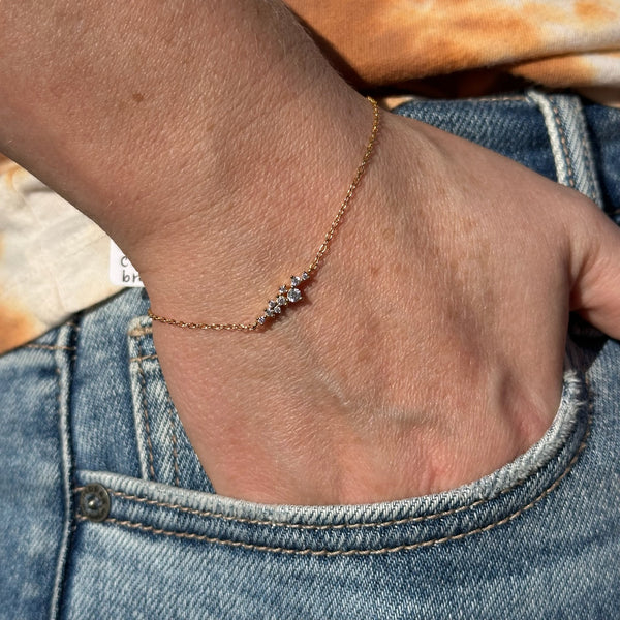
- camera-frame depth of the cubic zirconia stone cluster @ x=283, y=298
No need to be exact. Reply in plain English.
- The depth of the cubic zirconia stone cluster @ x=283, y=298 is 0.22 meters.
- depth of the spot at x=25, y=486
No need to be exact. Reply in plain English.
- The depth of the spot at x=25, y=486 is 0.24 meters.
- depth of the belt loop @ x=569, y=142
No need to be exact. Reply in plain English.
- The depth of the belt loop @ x=569, y=142 is 0.25 meters.
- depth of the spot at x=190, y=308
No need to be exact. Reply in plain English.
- The depth of the spot at x=190, y=308 is 0.22 meters.
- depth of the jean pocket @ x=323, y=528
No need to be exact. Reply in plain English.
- The depth of the jean pocket @ x=323, y=528 is 0.22 meters.
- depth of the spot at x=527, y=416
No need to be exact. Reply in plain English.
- The depth of the spot at x=527, y=416 is 0.23 meters.
